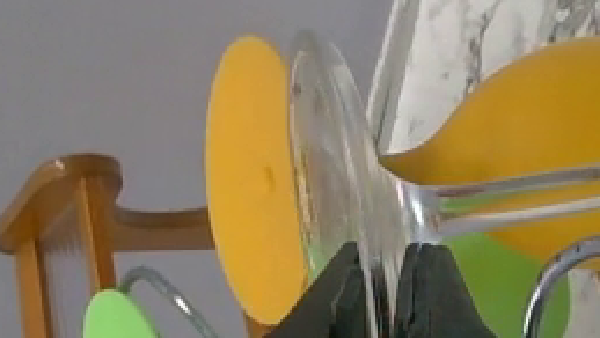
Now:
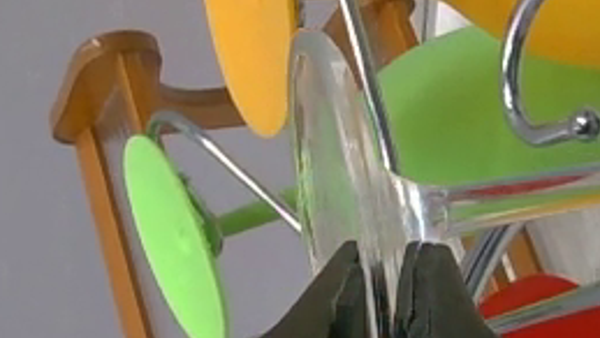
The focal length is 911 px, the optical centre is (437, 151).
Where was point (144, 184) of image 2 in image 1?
[109, 336]
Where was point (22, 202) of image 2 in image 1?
out of view
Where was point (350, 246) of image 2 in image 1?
on the gripper
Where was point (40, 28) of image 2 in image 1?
out of view
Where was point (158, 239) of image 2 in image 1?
out of view
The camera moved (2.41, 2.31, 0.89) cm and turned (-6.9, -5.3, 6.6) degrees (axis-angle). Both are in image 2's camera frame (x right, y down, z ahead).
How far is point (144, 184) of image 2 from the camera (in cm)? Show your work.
Match in image 1: (109, 336)
Lens distortion: small
With the camera's turn undone = (109, 336) rotated by (6.9, 5.3, -6.6) degrees = (222, 251)
Shift in x = 222 - 144 = 78 px
Pixels from centre = 222 - 437 = -215 px
Depth = (focal length * move right - pixels from centre * move ahead) / shift = (911 * 2.41 - (-215) * 0.89) / 78 = (2195.51 - (-191.35)) / 78 = 2386.86 / 78 = 30.6 cm
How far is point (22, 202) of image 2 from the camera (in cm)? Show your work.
Match in image 1: out of view, so can't triangulate
Depth by eye ≈ 60.7 cm
